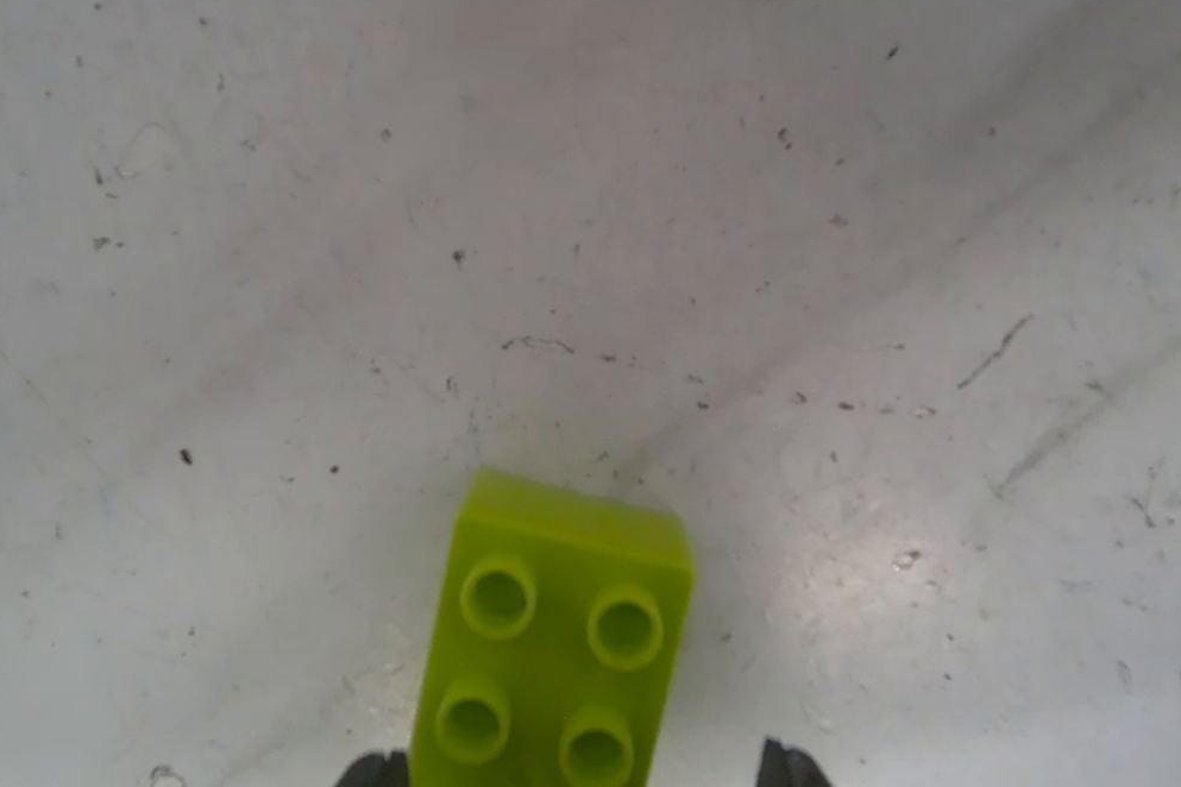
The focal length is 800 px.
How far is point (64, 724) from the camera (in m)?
0.127
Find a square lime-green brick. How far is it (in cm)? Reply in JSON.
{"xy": [567, 574], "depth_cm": 9.9}
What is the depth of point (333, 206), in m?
0.115
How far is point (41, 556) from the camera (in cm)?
12.4
